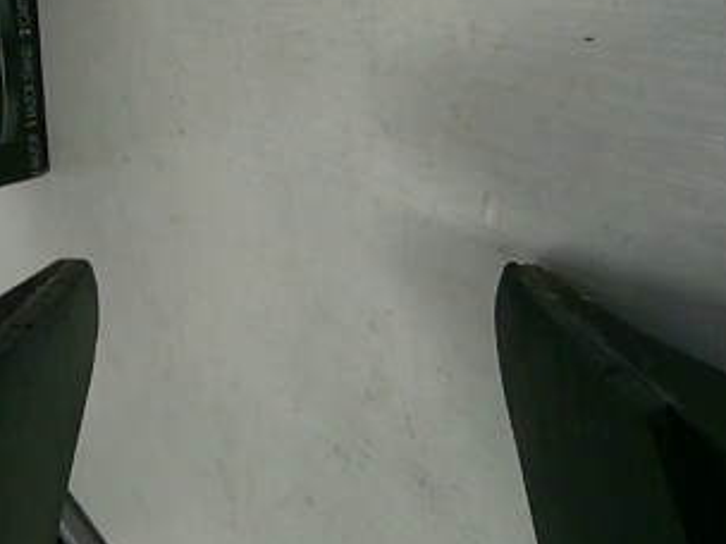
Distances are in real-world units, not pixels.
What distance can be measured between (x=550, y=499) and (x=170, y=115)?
155 millimetres

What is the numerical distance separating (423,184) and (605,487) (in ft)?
0.253

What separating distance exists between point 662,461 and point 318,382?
13.7cm

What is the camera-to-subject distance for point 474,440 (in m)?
0.175

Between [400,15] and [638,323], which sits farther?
[400,15]

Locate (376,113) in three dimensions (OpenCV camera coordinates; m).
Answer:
(0.002, -0.029, 0.171)

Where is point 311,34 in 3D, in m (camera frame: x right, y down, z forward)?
(-0.010, -0.046, 0.179)

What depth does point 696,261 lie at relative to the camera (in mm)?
125

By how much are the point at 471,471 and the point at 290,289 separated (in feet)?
0.199

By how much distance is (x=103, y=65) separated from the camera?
10.60 inches

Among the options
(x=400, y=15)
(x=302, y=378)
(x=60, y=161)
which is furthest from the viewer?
(x=60, y=161)

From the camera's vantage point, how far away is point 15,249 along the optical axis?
41.0 cm

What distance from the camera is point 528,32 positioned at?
0.445 feet

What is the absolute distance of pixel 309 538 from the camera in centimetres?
24.3

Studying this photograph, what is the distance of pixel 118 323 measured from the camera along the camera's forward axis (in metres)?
0.317

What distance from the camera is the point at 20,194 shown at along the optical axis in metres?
0.379

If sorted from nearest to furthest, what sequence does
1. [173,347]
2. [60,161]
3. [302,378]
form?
1. [302,378]
2. [173,347]
3. [60,161]

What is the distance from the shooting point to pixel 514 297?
0.456 feet

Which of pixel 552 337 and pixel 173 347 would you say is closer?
pixel 552 337

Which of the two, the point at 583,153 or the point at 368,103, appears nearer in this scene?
the point at 583,153

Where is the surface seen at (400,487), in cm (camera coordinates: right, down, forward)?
(0.7, 4.4, 20.1)

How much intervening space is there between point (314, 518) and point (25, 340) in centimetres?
13.9

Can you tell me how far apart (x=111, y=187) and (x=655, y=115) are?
0.669ft
